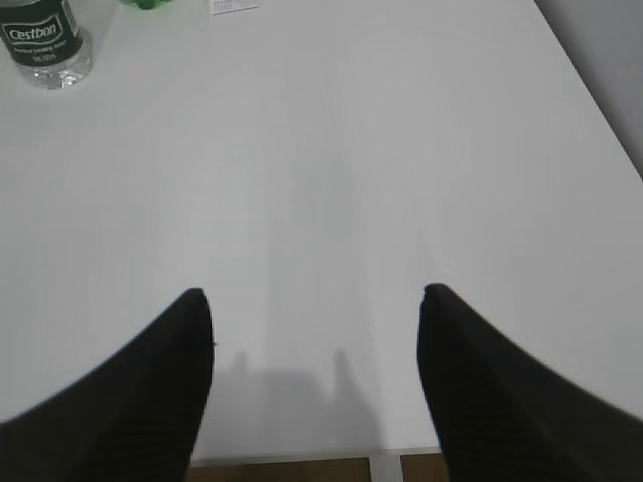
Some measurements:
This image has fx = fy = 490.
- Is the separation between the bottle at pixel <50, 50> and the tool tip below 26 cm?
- No.
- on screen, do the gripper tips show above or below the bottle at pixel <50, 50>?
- Below.
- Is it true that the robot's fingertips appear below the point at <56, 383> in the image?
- No.
